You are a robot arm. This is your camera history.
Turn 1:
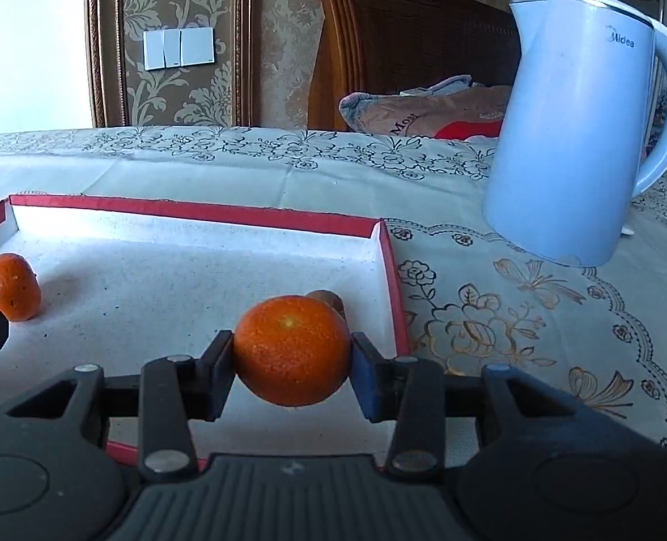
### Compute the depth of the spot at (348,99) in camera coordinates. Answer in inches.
42.1 inches

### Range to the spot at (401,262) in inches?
12.3 inches

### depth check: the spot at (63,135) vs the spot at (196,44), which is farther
the spot at (196,44)

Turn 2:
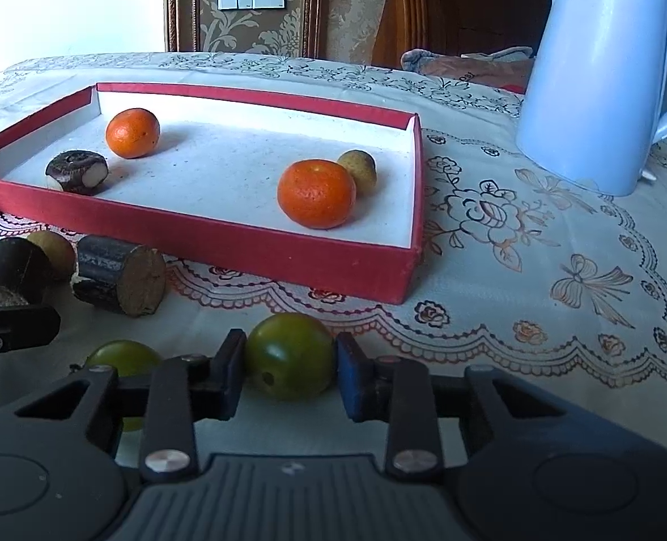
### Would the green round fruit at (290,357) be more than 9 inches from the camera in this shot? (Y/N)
N

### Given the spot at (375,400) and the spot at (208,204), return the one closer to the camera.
the spot at (375,400)

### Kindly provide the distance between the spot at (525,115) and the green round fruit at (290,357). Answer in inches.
14.9 inches

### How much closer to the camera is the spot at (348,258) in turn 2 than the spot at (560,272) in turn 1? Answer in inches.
5.1 inches

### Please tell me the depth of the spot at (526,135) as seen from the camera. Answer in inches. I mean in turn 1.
12.8 inches

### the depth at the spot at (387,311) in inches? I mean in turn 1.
9.2 inches

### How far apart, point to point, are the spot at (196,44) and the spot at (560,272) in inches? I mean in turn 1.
34.8 inches

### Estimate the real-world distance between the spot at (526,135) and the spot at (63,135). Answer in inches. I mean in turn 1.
24.3 inches

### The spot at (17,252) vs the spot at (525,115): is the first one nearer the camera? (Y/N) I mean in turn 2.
Y

